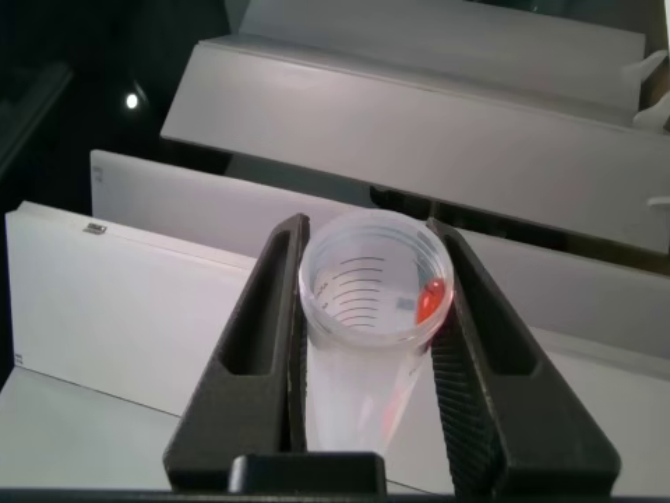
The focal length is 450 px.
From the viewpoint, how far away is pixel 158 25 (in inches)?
135.61

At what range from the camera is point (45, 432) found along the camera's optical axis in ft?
3.472

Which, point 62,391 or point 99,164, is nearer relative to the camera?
point 62,391

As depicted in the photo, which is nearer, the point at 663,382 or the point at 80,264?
the point at 663,382

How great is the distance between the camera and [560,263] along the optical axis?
1.071 meters

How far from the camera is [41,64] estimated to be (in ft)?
9.089

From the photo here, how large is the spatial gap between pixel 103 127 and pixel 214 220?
8.552 ft

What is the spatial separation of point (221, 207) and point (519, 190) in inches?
38.92

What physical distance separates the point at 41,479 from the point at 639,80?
2.505 metres

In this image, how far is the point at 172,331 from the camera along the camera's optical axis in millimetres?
1003

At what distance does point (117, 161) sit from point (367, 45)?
4.300 ft

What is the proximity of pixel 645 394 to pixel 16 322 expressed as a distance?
54.41 inches

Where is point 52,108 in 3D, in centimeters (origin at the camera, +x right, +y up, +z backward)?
(-181.8, 92.0, -281.8)

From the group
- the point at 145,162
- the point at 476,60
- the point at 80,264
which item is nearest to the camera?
the point at 80,264

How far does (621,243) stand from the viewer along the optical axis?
4.904 feet

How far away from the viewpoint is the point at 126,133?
3412mm

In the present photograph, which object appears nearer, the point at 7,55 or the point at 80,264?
the point at 80,264

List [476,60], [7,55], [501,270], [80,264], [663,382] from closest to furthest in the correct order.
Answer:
1. [663,382]
2. [80,264]
3. [501,270]
4. [476,60]
5. [7,55]

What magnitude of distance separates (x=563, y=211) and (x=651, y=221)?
11.00 inches

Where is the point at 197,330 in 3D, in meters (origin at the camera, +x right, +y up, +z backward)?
(-0.304, -0.174, -0.988)

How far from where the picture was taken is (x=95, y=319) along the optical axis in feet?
3.379

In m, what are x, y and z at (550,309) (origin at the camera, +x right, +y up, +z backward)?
(0.513, -0.138, -1.089)

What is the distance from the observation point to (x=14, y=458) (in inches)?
40.62
